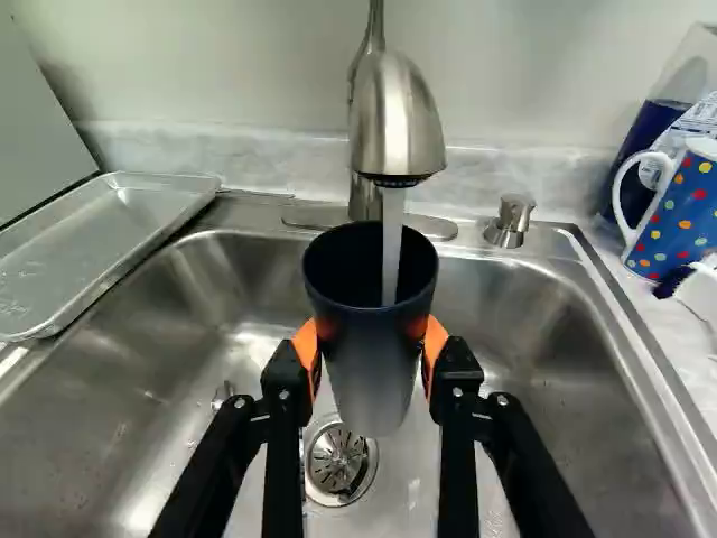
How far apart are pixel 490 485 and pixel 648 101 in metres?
0.496

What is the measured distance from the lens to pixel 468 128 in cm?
39.2

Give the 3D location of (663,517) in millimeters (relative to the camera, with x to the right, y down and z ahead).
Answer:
(209, 165, 175)

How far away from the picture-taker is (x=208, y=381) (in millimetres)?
429

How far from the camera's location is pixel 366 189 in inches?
13.22

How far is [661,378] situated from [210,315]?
1.859 feet

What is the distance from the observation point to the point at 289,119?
420 millimetres

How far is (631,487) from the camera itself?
0.203 m

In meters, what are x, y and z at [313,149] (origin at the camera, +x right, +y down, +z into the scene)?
(-0.089, -0.213, 0.423)

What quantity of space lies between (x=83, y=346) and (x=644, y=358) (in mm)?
567

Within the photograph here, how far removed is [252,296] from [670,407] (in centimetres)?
52.2

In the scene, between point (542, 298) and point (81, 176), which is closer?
point (542, 298)

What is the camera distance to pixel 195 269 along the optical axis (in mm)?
394

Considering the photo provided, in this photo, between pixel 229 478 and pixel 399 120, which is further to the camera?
pixel 399 120

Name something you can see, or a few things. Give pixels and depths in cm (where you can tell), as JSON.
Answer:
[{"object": "metal tray", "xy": [113, 241], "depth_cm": 36.2}, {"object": "steel sink", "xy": [560, 325], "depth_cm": 31.8}, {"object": "back wall", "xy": [245, 68], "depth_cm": 38.0}, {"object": "dark cup", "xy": [376, 370]}, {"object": "faucet", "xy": [399, 118], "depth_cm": 12.9}]

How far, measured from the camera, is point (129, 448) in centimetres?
33.2

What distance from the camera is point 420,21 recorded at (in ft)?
1.044

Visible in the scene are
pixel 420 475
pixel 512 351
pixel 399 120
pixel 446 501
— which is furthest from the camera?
pixel 512 351
